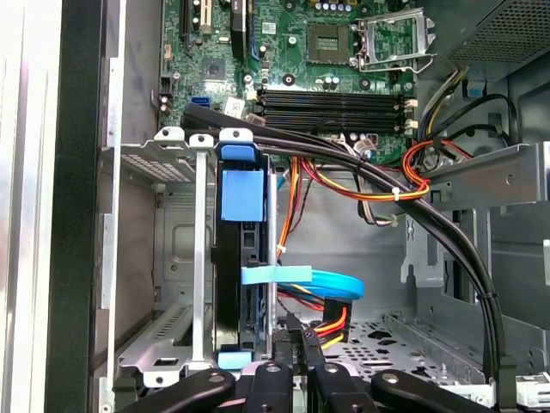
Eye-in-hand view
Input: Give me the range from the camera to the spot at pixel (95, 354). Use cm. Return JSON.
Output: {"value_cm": 15.6}
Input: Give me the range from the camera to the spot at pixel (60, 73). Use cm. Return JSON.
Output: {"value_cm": 15.6}
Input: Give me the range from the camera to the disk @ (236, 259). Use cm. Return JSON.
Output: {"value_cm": 17.8}
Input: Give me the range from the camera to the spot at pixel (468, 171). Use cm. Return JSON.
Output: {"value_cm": 25.2}
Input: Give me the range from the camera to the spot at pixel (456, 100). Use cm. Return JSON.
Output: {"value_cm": 34.6}
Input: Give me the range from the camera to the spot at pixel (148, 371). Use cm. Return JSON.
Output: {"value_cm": 16.7}
